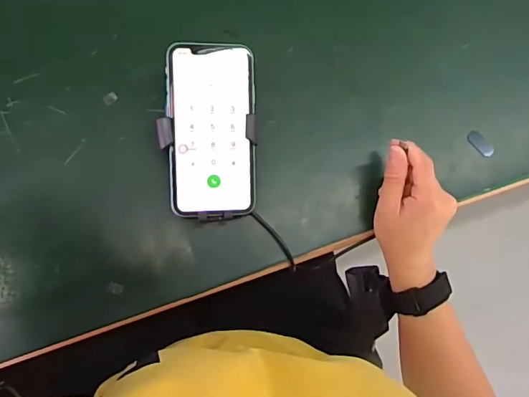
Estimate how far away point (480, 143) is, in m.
0.48
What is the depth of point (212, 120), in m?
0.39
